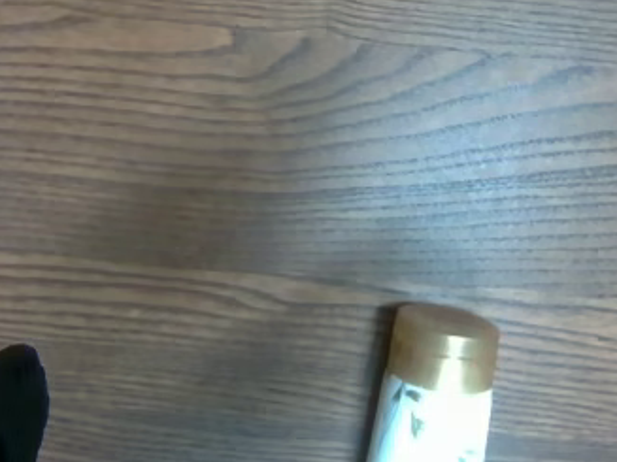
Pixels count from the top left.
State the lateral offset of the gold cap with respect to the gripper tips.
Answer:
Right: 3.6 cm.
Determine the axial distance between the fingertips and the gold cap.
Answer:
13.0 cm.
